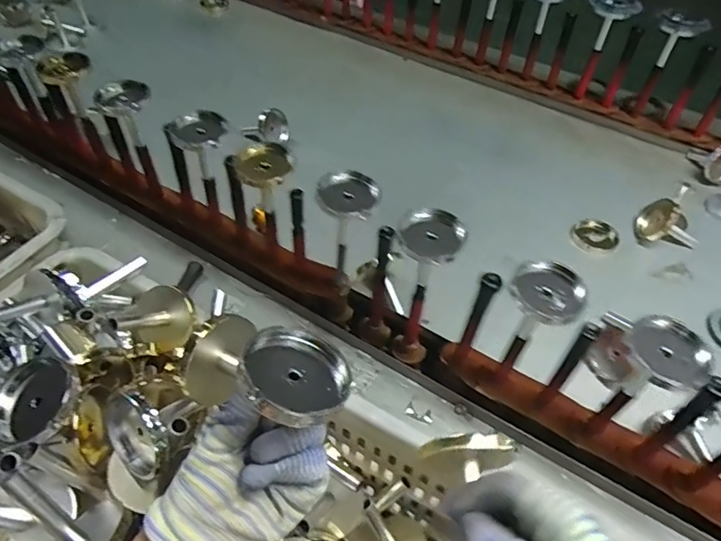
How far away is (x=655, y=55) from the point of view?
859mm

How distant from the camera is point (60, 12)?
49.63 inches

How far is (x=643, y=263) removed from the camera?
73.9 cm

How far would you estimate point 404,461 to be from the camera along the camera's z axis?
0.48 meters

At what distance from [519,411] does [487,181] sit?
0.50m

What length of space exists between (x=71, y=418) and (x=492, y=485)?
295 millimetres

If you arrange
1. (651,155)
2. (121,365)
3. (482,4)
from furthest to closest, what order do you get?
(482,4), (651,155), (121,365)

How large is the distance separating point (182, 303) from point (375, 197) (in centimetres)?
22.3

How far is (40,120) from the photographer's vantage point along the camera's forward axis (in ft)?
3.10

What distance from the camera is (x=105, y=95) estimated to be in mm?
655

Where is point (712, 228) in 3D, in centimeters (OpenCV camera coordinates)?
(52.7, -6.3, 78.9)

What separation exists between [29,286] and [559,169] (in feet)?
2.53

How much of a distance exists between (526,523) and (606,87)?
87.1cm

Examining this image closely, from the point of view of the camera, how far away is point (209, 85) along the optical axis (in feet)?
4.71

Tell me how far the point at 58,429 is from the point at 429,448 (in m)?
0.26

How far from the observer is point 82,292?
1.641ft

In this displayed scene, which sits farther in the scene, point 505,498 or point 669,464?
point 669,464

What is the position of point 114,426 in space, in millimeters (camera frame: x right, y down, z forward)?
(-184, 116, 390)

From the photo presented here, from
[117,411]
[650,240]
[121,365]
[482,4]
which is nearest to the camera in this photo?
[117,411]

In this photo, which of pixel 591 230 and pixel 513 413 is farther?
pixel 591 230

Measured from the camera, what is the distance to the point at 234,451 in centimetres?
31.3

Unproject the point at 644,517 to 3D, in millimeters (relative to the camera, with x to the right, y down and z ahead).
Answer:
(280, 244, 519)
